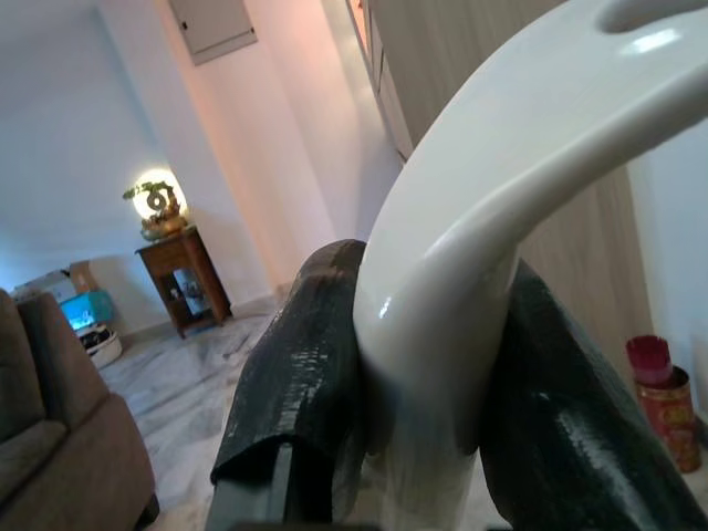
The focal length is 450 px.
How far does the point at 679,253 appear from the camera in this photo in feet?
2.933

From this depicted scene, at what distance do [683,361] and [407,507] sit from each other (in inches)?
46.94

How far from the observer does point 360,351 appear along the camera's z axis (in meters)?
0.063

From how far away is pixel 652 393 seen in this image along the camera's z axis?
0.946 metres

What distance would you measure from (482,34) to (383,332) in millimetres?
999

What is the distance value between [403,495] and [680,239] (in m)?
1.024

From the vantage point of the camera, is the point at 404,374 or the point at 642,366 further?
the point at 642,366

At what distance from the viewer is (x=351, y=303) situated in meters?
0.068

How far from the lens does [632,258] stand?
103.9 cm

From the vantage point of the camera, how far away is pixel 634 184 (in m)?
0.976

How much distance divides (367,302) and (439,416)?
0.064ft

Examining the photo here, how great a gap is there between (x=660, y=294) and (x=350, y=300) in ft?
3.846

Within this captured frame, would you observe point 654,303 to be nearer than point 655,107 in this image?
No

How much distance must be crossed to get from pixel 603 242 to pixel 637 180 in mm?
152

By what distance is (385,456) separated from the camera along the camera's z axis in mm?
72

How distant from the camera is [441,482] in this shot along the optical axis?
0.249 ft

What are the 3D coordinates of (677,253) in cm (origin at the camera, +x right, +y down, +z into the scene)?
(65.5, -1.4, 90.2)

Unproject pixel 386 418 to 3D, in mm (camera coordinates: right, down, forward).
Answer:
(5, 23, 66)

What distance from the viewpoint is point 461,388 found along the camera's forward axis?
6.1 centimetres

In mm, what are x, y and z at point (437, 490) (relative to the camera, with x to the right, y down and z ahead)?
(15, 40, 77)

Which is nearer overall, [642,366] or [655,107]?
[655,107]
